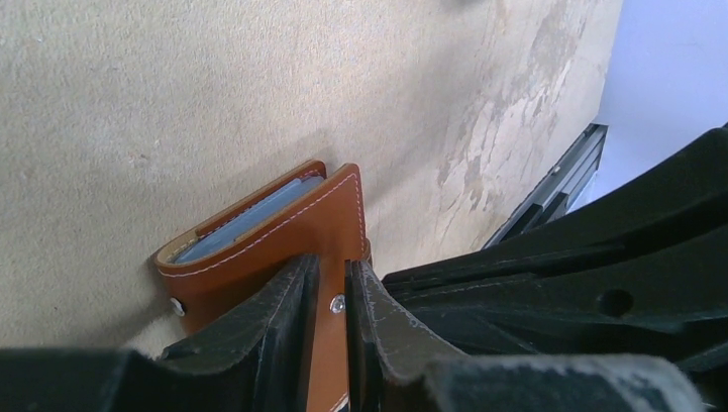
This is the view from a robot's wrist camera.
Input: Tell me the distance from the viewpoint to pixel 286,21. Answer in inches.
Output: About 5.5 inches from the camera.
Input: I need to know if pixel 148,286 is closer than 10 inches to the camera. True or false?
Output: true
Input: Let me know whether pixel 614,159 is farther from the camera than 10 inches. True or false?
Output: true
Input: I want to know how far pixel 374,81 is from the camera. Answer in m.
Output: Its depth is about 0.187 meters.
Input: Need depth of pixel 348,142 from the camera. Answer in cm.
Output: Around 18.5 centimeters.
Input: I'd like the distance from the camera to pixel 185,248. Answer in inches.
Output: Estimated at 5.1 inches.
